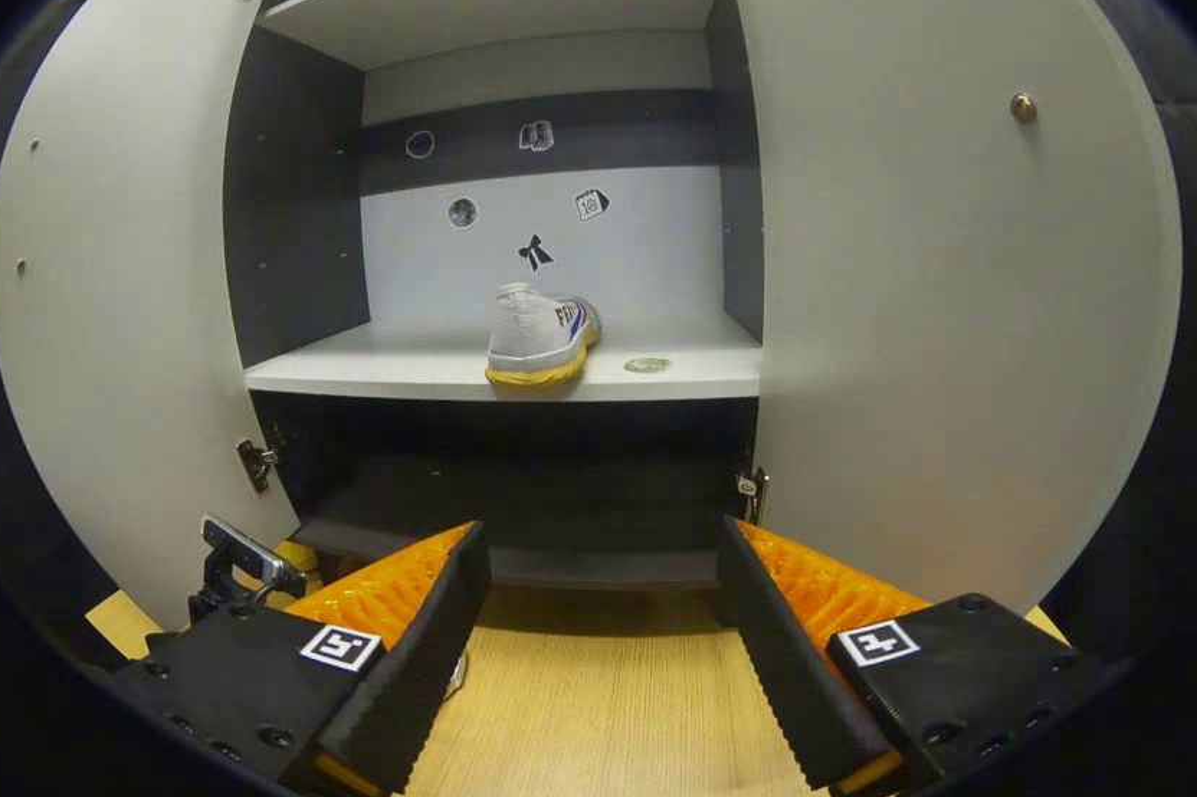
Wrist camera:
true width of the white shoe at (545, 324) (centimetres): 6.4
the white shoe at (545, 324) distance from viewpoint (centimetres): 28.6
